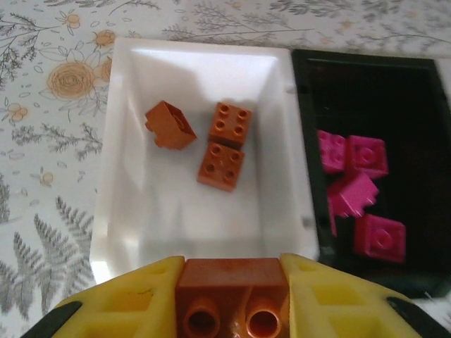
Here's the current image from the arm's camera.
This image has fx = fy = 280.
After a quarter turn to the left, which edge would the pink brick at [379, 239] be closer to, the top or bottom? top
If the orange-brown brick at [166, 121] rolls and bumps the pink brick at [379, 239], does the pink brick at [379, 239] get pushed left or right as the camera sees it? right
A scanner reads this picture one horizontal line at a time, beginning with the top line. Which of the orange-brown brick at [166, 121] or the pink brick at [379, 239] does it reach first? the orange-brown brick
